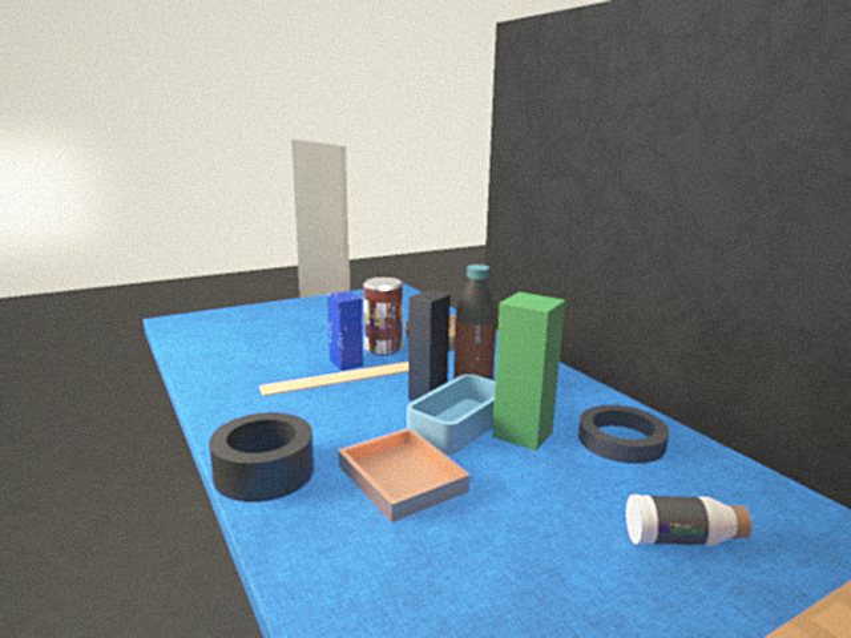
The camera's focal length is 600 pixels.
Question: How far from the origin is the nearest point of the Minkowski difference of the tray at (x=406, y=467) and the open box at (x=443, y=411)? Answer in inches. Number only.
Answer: 0.2

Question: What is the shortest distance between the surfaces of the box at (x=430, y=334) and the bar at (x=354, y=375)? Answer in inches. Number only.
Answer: 2.7

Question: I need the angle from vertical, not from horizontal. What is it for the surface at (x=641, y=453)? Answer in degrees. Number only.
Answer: 1

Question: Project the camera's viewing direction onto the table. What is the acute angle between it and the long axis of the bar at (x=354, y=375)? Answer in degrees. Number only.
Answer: 65

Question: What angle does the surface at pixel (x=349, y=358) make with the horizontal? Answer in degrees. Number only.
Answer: 90

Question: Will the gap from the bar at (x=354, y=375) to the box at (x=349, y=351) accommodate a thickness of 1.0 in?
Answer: no

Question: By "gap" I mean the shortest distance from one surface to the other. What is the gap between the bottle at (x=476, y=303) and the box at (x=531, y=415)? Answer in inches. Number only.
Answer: 2.9

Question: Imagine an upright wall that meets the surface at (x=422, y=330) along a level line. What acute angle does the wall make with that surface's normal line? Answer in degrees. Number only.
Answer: 90

